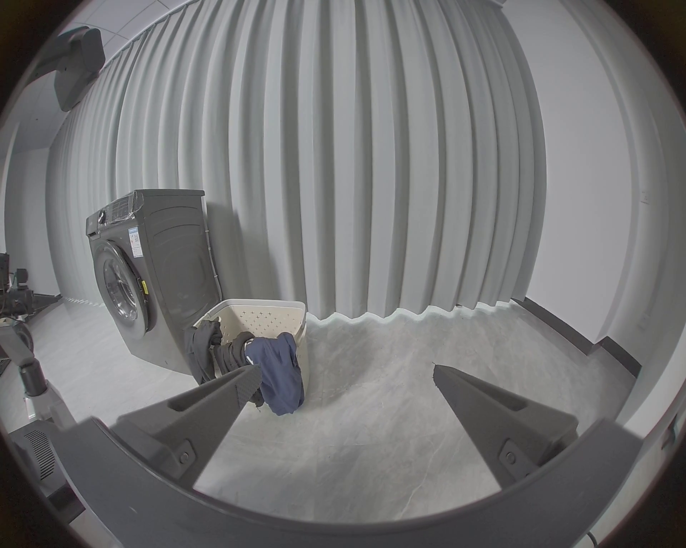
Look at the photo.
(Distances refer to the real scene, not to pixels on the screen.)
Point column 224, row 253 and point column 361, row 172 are 35.2in apart.
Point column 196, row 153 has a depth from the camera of 31.6in.
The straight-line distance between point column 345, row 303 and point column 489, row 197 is 43.9in.
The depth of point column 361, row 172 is 34.3in.
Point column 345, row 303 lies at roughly 44.3in from the camera.
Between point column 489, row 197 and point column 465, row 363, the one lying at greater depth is point column 489, row 197.
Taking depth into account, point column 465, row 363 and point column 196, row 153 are 73.6in apart.
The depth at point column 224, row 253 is 38.8in.
